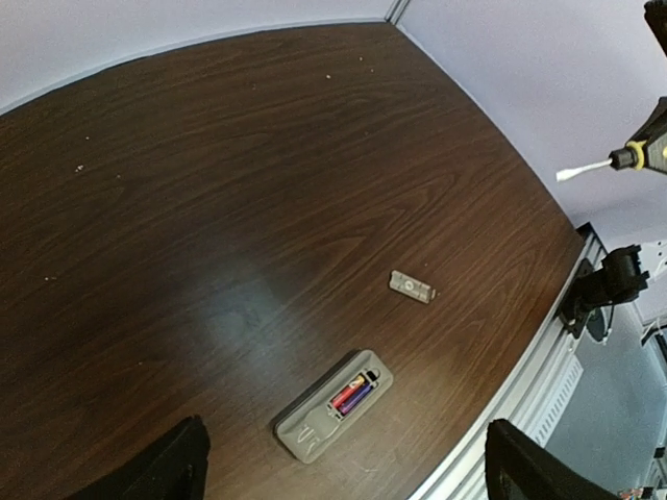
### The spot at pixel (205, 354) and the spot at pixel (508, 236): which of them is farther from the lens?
Comparing the spot at pixel (508, 236) and the spot at pixel (205, 354), the more distant object is the spot at pixel (508, 236).

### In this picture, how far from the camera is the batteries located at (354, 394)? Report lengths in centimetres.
Looking through the camera, the batteries located at (354, 394) is about 33.1 centimetres away.

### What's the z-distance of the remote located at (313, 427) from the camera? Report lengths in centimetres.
The distance between the lens and the remote located at (313, 427) is 30.3 centimetres.

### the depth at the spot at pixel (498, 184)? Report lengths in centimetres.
From the viewpoint of this photo, the spot at pixel (498, 184) is 59.3 centimetres away.

